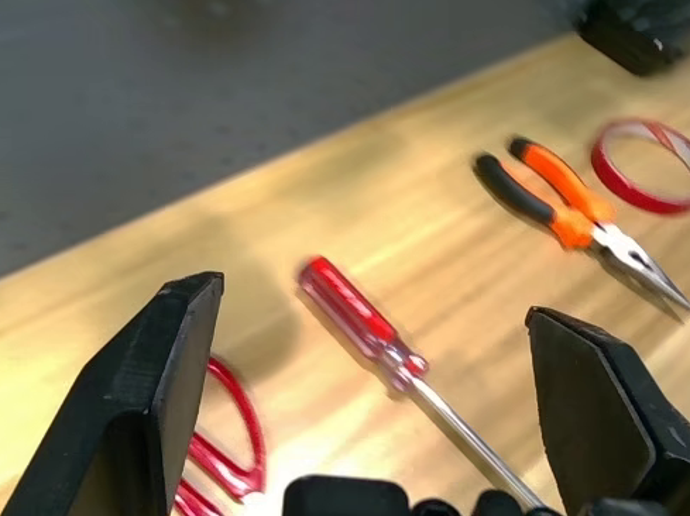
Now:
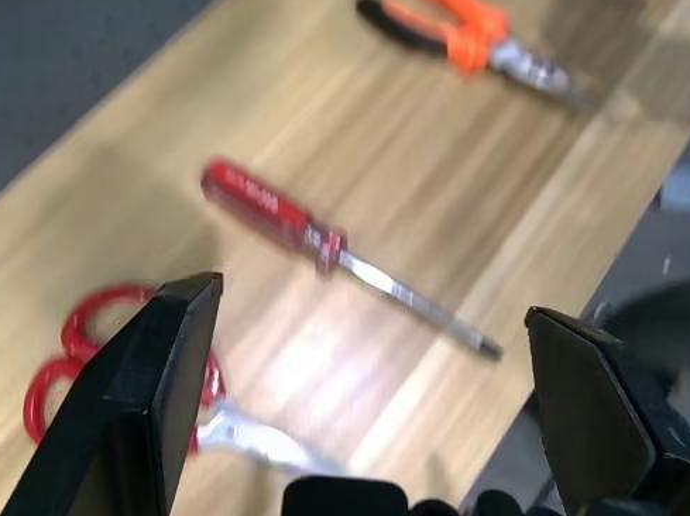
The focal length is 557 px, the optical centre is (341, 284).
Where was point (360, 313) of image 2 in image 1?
[424, 447]
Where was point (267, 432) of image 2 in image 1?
out of view
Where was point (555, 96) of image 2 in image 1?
[652, 286]
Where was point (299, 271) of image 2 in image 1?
[371, 386]
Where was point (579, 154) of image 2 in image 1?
[670, 349]
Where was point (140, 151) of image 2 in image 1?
[246, 231]
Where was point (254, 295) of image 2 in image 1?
[319, 397]
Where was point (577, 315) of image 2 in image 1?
hidden
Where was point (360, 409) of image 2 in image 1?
out of view
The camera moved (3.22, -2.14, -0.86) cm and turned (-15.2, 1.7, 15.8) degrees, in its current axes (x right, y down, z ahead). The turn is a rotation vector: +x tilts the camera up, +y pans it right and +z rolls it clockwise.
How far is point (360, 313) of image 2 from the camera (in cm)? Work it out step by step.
Same point in image 1: (424, 447)
Lens distortion: small
Without the rotation = (424, 447) rotated by (15.2, -1.7, -15.8) degrees = (424, 271)
Shift in x = 424 - 360 = 64 px
Pixels from centre = 424 - 341 = 83 px
Depth = (focal length * move right - pixels from centre * move ahead) / shift = (557 * 3.22 - 83 * (-0.86)) / 64 = (1793.54 - (-71.38)) / 64 = 1864.92 / 64 = 29.1 cm
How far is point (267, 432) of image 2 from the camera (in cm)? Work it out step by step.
Same point in image 1: out of view, so can't triangulate
Depth ≈ 26.8 cm
